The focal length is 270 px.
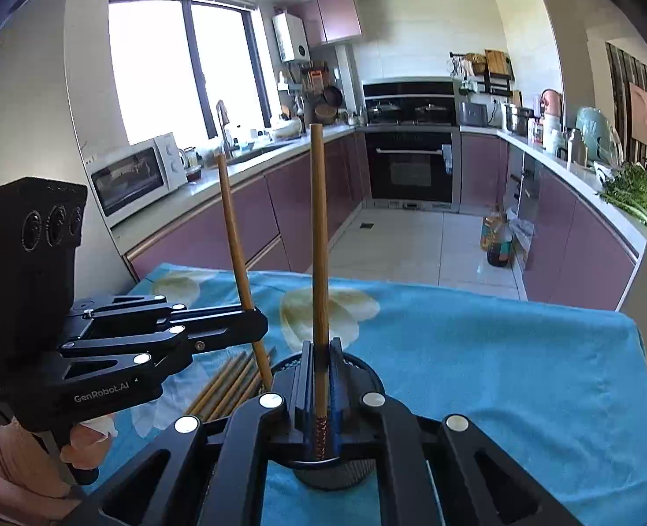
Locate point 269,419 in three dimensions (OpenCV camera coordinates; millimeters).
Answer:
(-15, 45, 68)

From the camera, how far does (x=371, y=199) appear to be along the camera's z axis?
2494 mm

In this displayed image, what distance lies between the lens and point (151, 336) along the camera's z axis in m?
0.100

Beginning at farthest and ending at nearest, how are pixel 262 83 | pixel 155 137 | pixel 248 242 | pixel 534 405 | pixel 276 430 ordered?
pixel 262 83 → pixel 248 242 → pixel 155 137 → pixel 534 405 → pixel 276 430

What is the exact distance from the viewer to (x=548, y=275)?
838 mm

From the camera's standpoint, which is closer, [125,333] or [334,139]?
[125,333]

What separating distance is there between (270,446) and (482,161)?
7.872 feet

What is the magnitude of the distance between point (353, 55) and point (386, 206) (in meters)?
1.676

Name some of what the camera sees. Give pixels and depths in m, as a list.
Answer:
- blue flowered cloth [493, 374]: 0.223 m
- cup [334, 475]: 0.148 m

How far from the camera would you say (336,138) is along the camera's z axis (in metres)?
1.917

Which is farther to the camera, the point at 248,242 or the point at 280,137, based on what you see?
the point at 280,137

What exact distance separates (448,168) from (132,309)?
2.375 m

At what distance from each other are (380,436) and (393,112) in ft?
8.332

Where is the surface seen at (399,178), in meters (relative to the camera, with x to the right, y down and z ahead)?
(0.672, -0.756, 2.273)

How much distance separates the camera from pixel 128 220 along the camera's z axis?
0.758 m

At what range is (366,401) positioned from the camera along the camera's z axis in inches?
2.98

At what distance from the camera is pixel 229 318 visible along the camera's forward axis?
0.448ft

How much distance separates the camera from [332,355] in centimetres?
10.3
